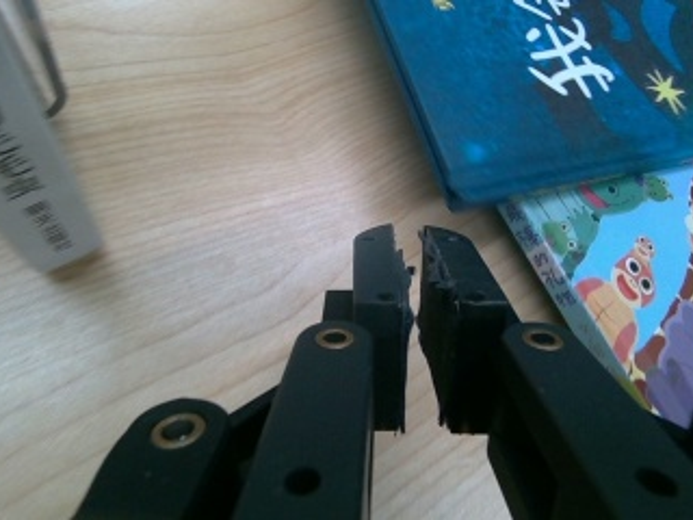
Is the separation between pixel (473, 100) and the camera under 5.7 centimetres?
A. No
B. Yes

A.

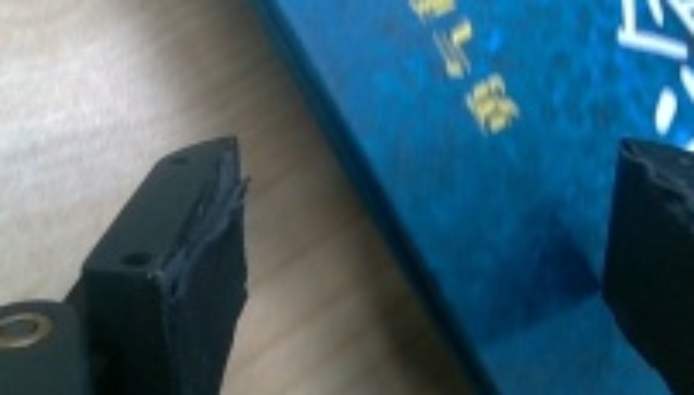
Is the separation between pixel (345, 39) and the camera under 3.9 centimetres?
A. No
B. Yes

A.

